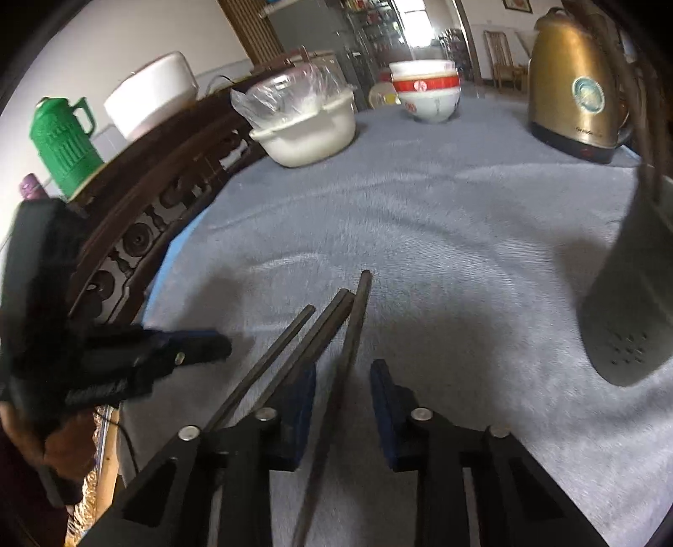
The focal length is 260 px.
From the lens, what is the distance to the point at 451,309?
0.15m

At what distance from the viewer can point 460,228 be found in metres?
0.19

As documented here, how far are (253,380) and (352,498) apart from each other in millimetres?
102

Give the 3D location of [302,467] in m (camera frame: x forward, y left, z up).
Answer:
(0.121, 0.021, -0.095)

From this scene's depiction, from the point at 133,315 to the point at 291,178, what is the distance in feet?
1.14

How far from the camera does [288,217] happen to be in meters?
0.28

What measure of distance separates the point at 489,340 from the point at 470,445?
0.269 ft

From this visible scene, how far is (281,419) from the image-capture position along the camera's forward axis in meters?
0.08

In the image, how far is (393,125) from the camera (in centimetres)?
37.6

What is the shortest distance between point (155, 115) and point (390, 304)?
60.2 centimetres

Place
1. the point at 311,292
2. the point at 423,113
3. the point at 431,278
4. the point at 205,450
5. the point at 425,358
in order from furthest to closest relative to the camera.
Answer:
the point at 423,113 → the point at 311,292 → the point at 431,278 → the point at 425,358 → the point at 205,450

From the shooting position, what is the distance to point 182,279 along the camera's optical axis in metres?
0.29

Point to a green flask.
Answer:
(63, 139)

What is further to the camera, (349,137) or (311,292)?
(349,137)

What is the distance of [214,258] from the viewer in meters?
0.29

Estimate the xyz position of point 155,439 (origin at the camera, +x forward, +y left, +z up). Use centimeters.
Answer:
(15.7, 16.0, -12.3)

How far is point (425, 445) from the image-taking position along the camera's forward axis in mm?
67

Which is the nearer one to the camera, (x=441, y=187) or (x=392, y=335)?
(x=392, y=335)
